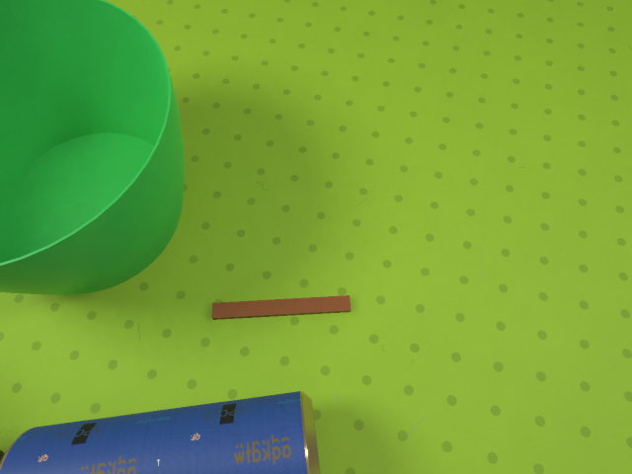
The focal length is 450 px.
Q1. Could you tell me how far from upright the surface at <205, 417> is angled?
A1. about 41°

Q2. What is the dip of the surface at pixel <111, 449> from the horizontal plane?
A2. about 26°

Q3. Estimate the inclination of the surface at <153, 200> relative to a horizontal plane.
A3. about 81°

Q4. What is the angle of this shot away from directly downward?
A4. about 24°

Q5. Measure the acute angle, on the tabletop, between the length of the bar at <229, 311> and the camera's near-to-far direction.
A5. about 88°

